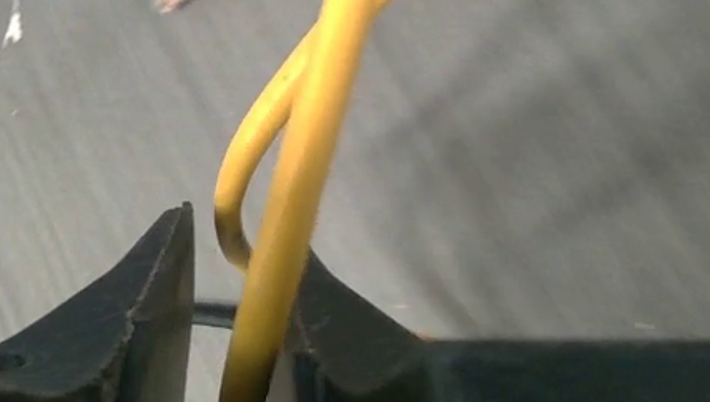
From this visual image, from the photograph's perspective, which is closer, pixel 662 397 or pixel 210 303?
pixel 662 397

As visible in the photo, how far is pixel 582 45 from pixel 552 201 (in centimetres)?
4.0

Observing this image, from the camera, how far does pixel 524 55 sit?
192mm

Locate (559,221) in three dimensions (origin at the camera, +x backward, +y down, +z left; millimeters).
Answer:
(-194, 5, -51)

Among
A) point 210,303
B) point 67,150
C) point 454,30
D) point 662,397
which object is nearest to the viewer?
point 662,397

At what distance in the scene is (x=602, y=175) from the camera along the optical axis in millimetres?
189

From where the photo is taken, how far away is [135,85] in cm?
24.6

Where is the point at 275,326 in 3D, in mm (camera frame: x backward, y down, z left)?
(-95, 16, 11)

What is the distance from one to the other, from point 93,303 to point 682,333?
147 millimetres

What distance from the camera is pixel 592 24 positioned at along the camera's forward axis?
184 millimetres

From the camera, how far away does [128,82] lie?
0.812 ft

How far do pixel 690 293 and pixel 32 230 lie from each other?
0.750 ft

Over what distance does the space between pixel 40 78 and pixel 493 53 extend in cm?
17.4

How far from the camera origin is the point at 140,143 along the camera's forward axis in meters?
0.249

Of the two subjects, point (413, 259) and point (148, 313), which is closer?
point (148, 313)

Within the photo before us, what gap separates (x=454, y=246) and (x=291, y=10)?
0.085 metres

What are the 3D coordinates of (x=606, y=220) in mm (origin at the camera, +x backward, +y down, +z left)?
(-190, 4, -60)

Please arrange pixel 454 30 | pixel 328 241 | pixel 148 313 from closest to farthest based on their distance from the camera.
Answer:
pixel 148 313 < pixel 454 30 < pixel 328 241

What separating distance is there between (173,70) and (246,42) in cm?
3.1

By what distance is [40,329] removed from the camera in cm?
8.2

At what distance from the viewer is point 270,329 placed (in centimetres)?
9.5

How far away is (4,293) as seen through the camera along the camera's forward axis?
0.954 ft

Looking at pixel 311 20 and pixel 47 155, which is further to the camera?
pixel 47 155
